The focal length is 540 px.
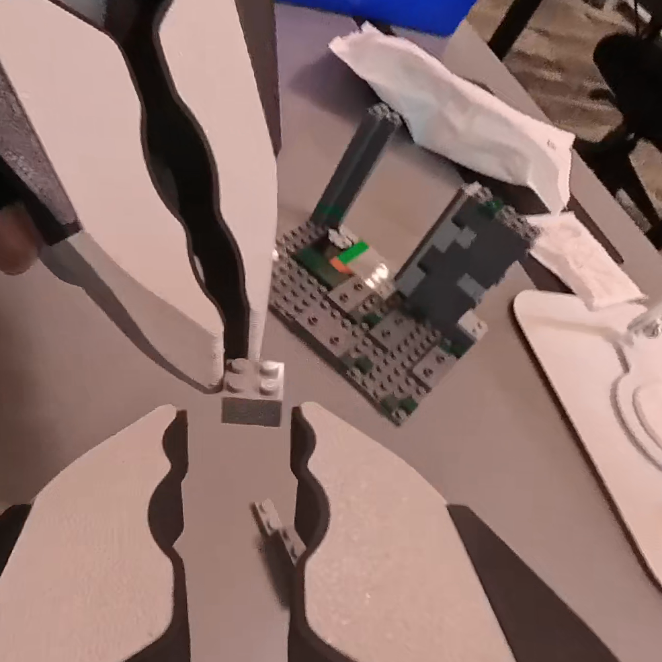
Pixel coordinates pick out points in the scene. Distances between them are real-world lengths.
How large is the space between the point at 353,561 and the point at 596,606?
25.3 cm

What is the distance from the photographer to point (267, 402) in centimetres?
13.8

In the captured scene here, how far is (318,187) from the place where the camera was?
40.4 centimetres

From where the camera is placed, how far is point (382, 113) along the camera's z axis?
12.92 inches

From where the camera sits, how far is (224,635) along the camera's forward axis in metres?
0.18

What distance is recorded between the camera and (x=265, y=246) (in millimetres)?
148

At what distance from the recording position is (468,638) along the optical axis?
6.8 cm

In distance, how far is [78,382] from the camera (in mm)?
221

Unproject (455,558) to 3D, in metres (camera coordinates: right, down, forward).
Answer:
(0.019, 0.036, 0.082)

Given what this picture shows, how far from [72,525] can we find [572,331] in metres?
0.40

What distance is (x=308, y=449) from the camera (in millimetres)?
110

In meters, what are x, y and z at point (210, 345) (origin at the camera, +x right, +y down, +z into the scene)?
(-0.031, 0.005, 0.134)

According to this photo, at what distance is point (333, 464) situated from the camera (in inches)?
4.04

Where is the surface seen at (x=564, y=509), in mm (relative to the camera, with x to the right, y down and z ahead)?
(124, 101, 307)

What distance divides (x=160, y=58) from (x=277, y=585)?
0.18m
